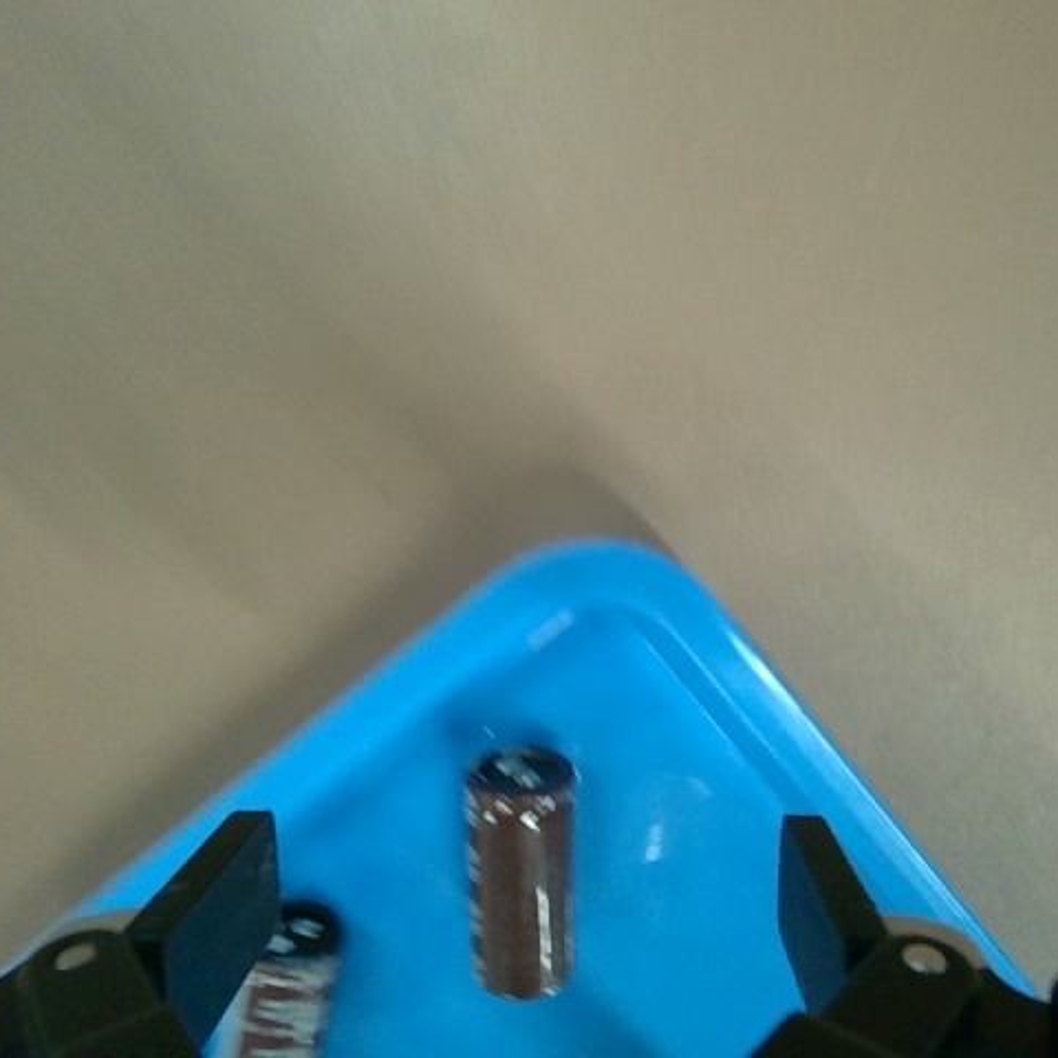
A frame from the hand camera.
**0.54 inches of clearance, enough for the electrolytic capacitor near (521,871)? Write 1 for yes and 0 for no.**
0

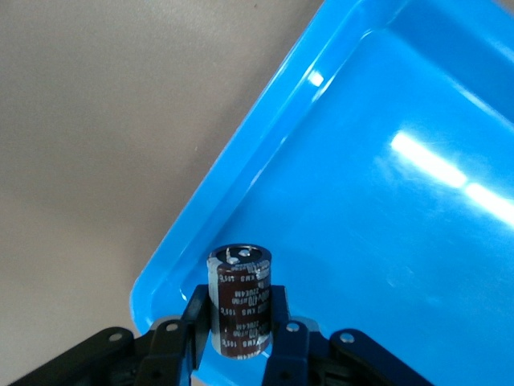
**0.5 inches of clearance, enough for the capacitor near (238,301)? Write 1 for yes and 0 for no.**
0

